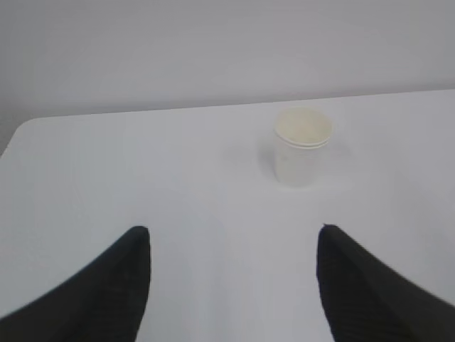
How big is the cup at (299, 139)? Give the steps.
Real size ~ 9.9 cm
Edges: (285, 183), (310, 109)
Size in the image = sqrt((310 - 285)**2 + (183 - 109)**2) = 78 px
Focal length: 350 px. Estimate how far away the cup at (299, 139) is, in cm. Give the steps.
Distance = focal length * real size / size in the image = 350 * 9.9 / 78 = 44.4 cm
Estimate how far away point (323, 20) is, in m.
0.511
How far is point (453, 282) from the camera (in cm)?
35.8
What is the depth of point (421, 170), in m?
0.473
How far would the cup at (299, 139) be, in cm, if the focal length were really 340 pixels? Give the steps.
Distance = focal length * real size / size in the image = 340 * 9.9 / 78 = 43.2 cm
